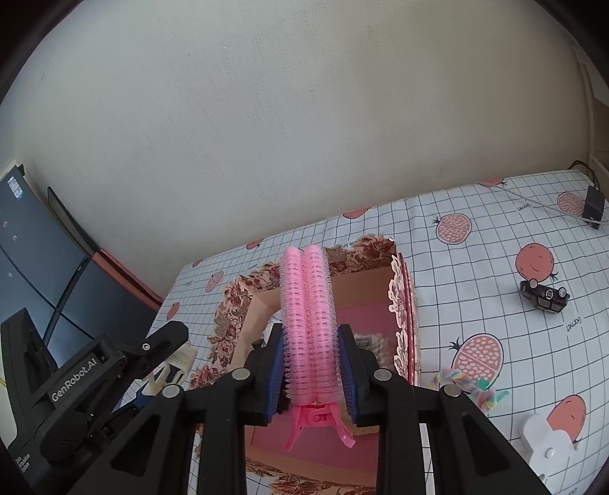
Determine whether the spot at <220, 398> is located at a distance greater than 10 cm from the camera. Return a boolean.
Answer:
false
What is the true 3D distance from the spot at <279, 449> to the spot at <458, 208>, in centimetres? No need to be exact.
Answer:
I'd say 46 cm.
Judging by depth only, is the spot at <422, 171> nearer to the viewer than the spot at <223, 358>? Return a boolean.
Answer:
false
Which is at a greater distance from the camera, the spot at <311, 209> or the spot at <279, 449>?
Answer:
My answer is the spot at <311, 209>.
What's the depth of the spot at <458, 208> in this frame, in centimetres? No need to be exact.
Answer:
33 cm, roughly.
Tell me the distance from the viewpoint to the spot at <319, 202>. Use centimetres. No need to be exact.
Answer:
The depth is 55 cm.
